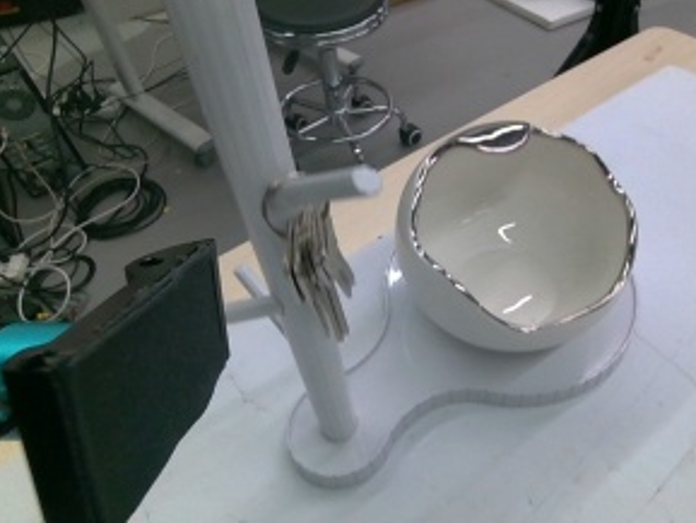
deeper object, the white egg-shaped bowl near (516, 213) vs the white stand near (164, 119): the white stand
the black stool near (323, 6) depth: 44.7 in
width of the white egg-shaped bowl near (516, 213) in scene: 5.2 in
